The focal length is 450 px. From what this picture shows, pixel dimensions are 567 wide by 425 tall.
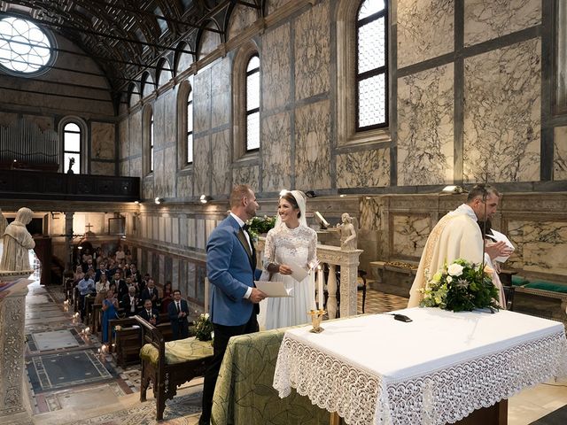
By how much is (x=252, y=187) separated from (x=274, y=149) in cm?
157

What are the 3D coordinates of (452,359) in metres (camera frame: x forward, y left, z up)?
(2.39, -0.90, -0.79)

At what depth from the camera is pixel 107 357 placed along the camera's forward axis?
469 inches

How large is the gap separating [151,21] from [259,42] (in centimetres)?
776

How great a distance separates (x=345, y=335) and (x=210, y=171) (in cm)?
1433

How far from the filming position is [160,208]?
69.2 feet

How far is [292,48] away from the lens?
11.9m

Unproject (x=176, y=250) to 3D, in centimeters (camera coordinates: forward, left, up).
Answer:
(1936, 464, -164)

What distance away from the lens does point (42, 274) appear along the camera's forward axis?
75.5 ft

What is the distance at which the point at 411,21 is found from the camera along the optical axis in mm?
8656

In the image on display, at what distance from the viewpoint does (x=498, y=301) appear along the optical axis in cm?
382

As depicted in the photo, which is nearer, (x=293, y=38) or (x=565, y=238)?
(x=565, y=238)

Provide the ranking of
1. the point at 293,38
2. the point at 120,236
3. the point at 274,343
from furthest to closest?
1. the point at 120,236
2. the point at 293,38
3. the point at 274,343

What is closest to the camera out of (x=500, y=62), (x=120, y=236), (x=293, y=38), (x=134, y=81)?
(x=500, y=62)

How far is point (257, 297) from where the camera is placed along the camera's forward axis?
12.4 ft

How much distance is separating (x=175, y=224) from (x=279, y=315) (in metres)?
15.7

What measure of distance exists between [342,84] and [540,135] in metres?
4.84

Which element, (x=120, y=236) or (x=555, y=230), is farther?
(x=120, y=236)

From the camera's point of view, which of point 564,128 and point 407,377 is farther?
point 564,128

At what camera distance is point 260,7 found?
13.1 m

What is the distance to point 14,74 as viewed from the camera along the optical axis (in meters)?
22.5

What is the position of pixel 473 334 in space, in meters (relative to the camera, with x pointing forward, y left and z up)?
(2.79, -1.19, -0.76)

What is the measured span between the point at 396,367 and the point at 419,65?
7551 millimetres
